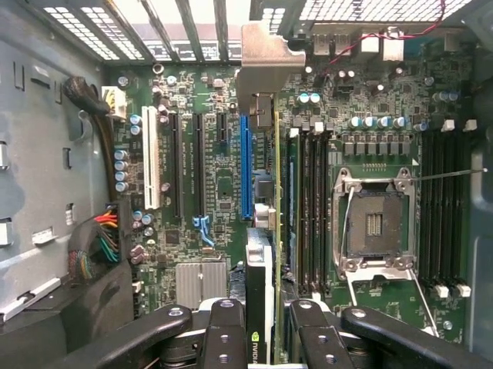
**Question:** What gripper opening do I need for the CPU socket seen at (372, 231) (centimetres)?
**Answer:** The CPU socket seen at (372, 231): about 7.8 centimetres.

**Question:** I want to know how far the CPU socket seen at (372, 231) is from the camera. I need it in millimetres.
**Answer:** I'd estimate 276 millimetres.

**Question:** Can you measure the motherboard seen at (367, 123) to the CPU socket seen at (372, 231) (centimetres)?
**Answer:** That's roughly 9.7 centimetres.

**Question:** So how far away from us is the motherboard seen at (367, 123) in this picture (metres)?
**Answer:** About 0.262 metres from the camera.

